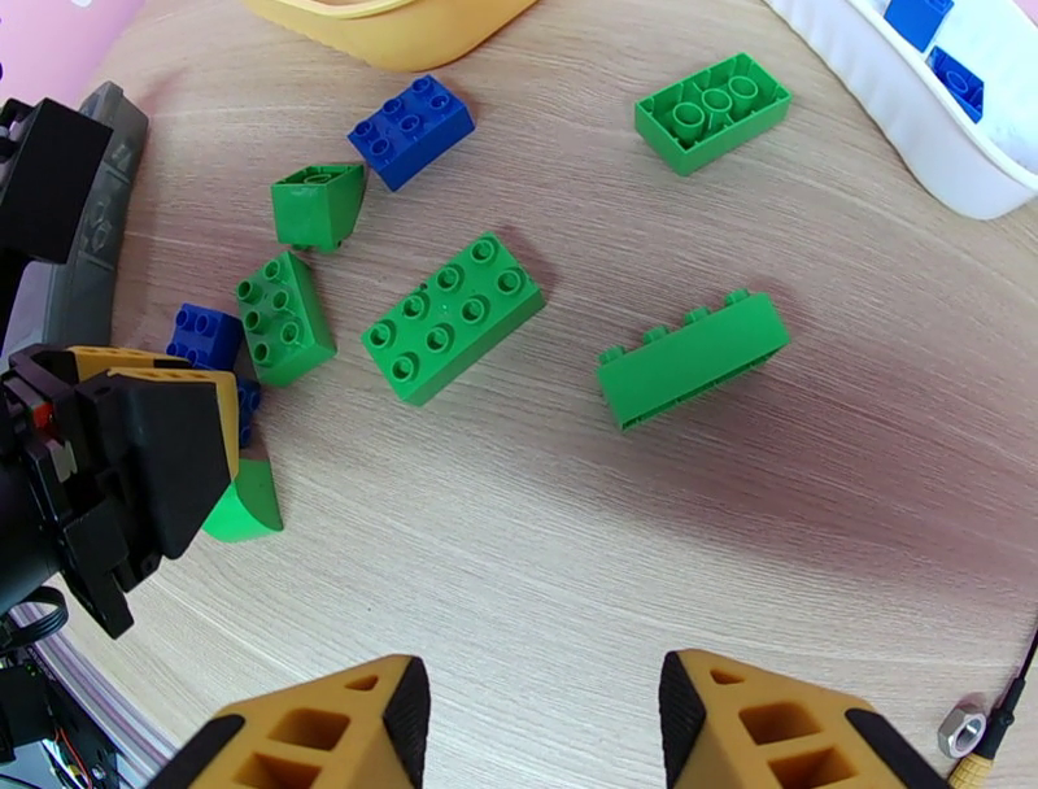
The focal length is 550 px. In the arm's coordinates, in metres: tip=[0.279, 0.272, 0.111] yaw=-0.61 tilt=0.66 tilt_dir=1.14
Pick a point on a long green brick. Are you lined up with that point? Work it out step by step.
Long green brick: at (679, 365)
Spot straight below the gripper: (581, 591)
Gap right in the image ≈ 0.033 m
Gap up in the image ≈ 0.075 m
Image right, in the arm's axes = (cos(yaw), sin(yaw)) = (cos(-0.61), sin(-0.61)) = (0.820, -0.573)
Image up, in the arm's axes = (-sin(yaw), cos(yaw)) = (0.573, 0.820)
Move = gap right * image right + gap up * image up = 0.033 * (0.820, -0.573) + 0.075 * (0.573, 0.820) = (0.070, 0.043) m
Target = tip + move = (0.279, 0.272) + (0.070, 0.043) = (0.349, 0.315) m
Length of the move = sqrt(0.070^2 + 0.043^2) = 0.082 m
Lined up (within 0.02 m)? 0.082 >= 0.02, so no
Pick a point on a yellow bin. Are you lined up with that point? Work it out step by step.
Yellow bin: at (395, 34)
Spot straight below the gripper: (581, 591)
Gap right in the image ≈ -0.072 m
Gap up in the image ≈ 0.230 m
Image right, in the arm's axes = (cos(yaw), sin(yaw)) = (cos(-0.61), sin(-0.61)) = (0.820, -0.573)
Image up, in the arm's axes = (-sin(yaw), cos(yaw)) = (0.573, 0.820)
Move = gap right * image right + gap up * image up = -0.072 * (0.820, -0.573) + 0.230 * (0.573, 0.820) = (0.073, 0.230) m
Target = tip + move = (0.279, 0.272) + (0.073, 0.230) = (0.352, 0.502) m
Length of the move = sqrt(0.073^2 + 0.230^2) = 0.241 m
Lined up (within 0.02 m)? 0.241 >= 0.02, so no
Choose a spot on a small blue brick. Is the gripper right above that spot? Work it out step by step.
Small blue brick: at (419, 125)
Spot straight below the gripper: (581, 591)
Gap right in the image ≈ -0.061 m
Gap up in the image ≈ 0.185 m
Image right, in the arm's axes = (cos(yaw), sin(yaw)) = (cos(-0.61), sin(-0.61)) = (0.820, -0.573)
Image up, in the arm's axes = (-sin(yaw), cos(yaw)) = (0.573, 0.820)
Move = gap right * image right + gap up * image up = -0.061 * (0.820, -0.573) + 0.185 * (0.573, 0.820) = (0.056, 0.187) m
Target = tip + move = (0.279, 0.272) + (0.056, 0.187) = (0.335, 0.459) m
Length of the move = sqrt(0.056^2 + 0.187^2) = 0.195 m
Lined up (within 0.02 m)? 0.195 >= 0.02, so no
